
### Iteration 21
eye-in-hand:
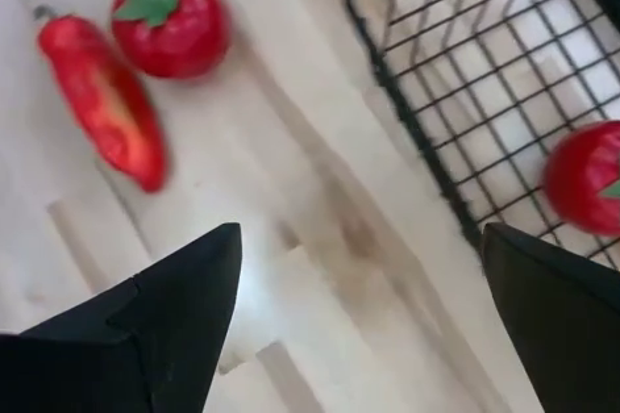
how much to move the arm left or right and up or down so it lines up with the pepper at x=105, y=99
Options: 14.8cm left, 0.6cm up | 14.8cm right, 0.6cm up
14.8cm left, 0.6cm up
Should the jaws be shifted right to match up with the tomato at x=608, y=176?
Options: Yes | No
Yes

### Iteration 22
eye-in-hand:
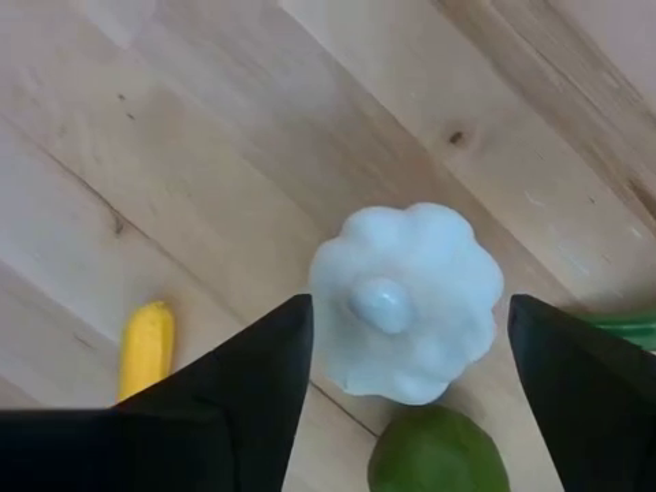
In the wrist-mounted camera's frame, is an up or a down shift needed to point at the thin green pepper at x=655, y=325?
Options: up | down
down
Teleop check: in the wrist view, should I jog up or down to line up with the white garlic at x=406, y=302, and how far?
0.5cm up
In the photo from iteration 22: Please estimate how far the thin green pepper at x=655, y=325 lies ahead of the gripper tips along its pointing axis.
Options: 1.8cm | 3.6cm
3.6cm

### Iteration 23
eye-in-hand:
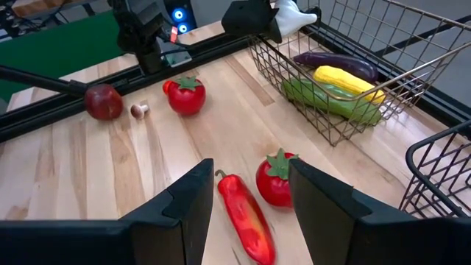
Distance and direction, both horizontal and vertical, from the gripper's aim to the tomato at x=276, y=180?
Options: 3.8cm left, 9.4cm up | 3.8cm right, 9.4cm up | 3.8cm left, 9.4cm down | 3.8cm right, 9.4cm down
3.8cm right, 9.4cm down

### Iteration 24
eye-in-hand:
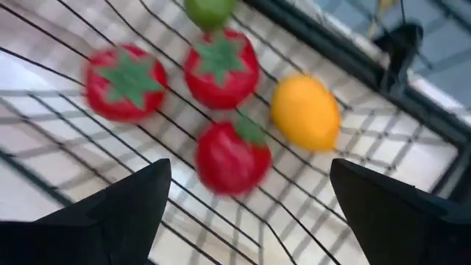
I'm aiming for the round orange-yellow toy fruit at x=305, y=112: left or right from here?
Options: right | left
right

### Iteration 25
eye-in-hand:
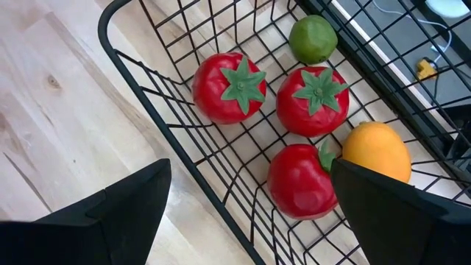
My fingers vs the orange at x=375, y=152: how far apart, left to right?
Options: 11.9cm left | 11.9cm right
11.9cm right
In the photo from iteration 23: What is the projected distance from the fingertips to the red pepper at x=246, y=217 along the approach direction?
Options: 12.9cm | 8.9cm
12.9cm
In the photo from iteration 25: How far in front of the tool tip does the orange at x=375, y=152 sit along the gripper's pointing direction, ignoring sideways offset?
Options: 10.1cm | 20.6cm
10.1cm
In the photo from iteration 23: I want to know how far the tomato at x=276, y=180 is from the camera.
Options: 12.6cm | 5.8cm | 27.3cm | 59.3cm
27.3cm
